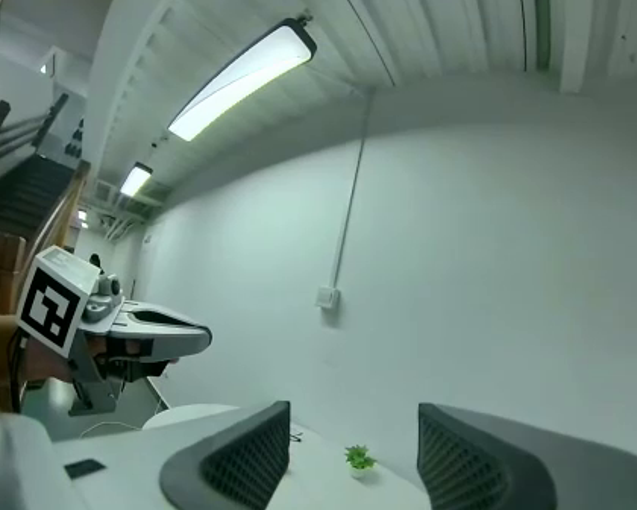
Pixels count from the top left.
Prompt: How far from the camera would you say the spot at (364,412) is?
Response: 74 centimetres

Prompt: I'd like the distance from the camera to the spot at (357,141).
Response: 123 centimetres

Prompt: Ranking the spot at (461,210) and the spot at (213,330) by distance from the camera, which comes out farther?
Response: the spot at (213,330)

Prompt: Report the depth value at the spot at (298,242).
Response: 124 centimetres

Prompt: Checking: how far is the spot at (511,231) from my camera right now?
Response: 64 centimetres

Prompt: In three-dimensional space, how far apart are the spot at (298,242) and the spot at (357,141)?
Response: 65 centimetres

Prompt: distance the spot at (461,210) and the spot at (511,231)
Response: 20 centimetres

